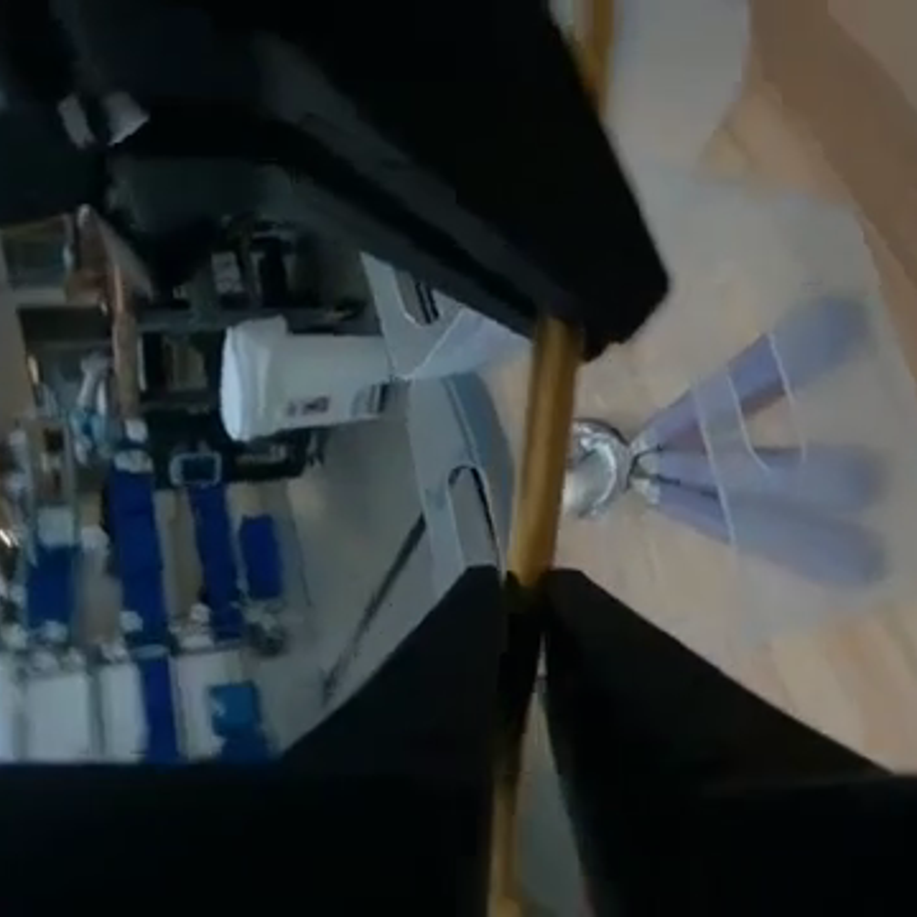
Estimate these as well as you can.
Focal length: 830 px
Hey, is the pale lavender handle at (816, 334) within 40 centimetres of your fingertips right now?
Yes
